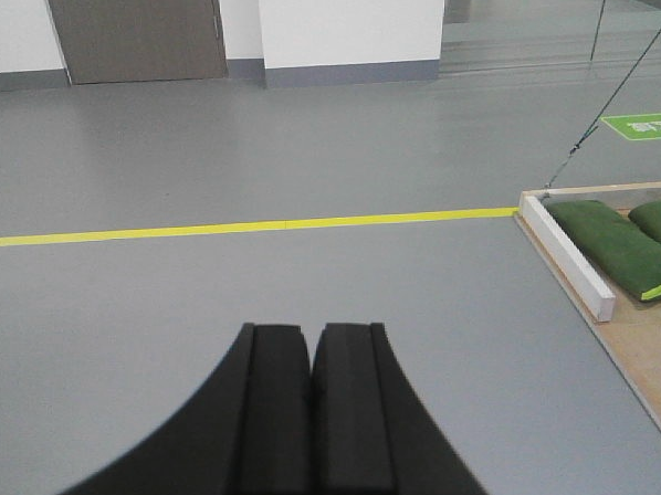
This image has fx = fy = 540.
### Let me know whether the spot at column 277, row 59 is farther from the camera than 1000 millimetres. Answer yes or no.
Yes

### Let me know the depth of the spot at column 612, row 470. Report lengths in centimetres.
~105.4 centimetres

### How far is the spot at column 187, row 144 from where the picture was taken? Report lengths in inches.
~93.8 inches

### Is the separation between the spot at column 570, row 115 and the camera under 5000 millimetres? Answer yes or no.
Yes

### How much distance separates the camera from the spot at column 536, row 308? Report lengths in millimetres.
~1424 millimetres

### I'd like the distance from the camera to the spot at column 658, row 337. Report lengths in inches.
~51.4 inches

